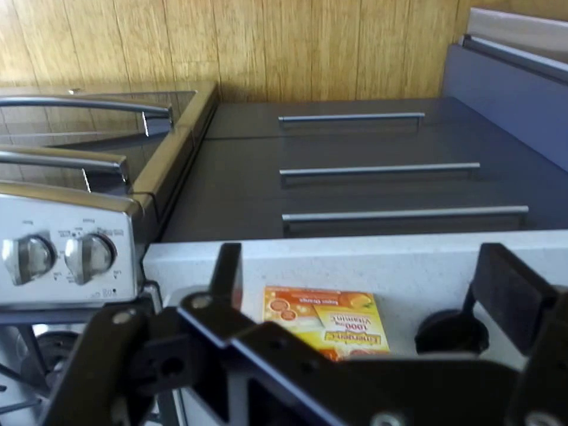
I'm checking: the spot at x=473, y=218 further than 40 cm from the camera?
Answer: yes
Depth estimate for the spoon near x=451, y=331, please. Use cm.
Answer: I'd say 56.7 cm.
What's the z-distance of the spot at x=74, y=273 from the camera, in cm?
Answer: I'd estimate 47.3 cm.
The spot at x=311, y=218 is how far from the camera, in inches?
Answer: Maybe 23.0 in.
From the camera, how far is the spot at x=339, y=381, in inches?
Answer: It's about 3.1 in away.
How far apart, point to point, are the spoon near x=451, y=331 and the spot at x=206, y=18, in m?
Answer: About 1.042 m apart.
